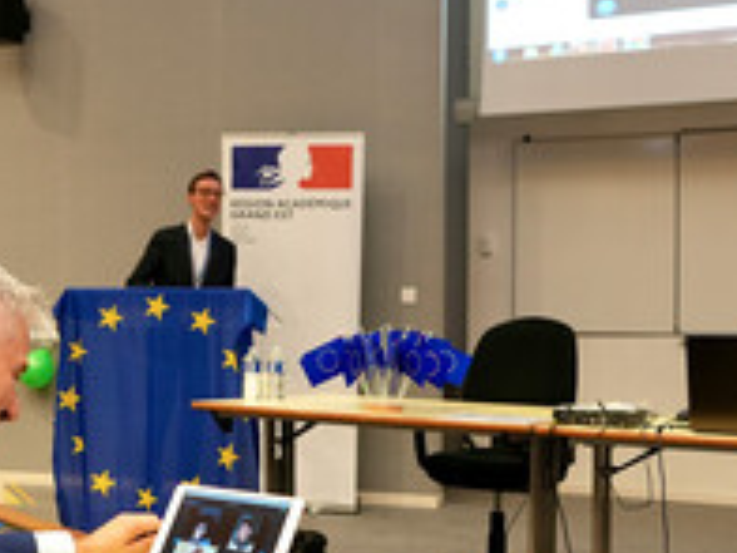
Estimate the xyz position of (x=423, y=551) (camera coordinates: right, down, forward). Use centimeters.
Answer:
(22, 116, 433)

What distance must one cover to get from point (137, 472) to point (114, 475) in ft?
0.32

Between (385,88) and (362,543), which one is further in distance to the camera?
(385,88)

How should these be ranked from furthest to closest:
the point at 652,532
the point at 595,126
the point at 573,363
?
the point at 595,126, the point at 652,532, the point at 573,363

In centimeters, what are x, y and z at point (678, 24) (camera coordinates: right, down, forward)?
(147, -119, 515)

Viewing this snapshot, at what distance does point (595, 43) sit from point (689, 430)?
118 inches

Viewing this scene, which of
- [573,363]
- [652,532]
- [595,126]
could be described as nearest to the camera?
[573,363]

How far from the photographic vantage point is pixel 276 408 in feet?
10.6

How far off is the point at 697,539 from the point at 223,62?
3600 millimetres

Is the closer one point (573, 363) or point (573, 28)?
point (573, 363)

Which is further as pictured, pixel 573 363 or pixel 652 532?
pixel 652 532

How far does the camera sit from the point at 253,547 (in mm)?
1531

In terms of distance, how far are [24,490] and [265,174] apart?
226 cm

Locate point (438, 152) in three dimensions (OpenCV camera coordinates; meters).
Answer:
(0.36, -0.65, 5.61)

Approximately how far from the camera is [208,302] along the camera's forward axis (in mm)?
3983

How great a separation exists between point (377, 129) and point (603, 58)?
4.01 feet

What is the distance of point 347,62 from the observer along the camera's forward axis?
19.1 feet

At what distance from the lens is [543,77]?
545 cm

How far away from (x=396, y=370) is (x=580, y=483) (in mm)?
2482

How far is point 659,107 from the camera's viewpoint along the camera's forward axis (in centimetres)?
558

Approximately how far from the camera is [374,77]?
18.9 feet

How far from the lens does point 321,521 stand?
5.01 metres

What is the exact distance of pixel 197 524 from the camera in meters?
1.61
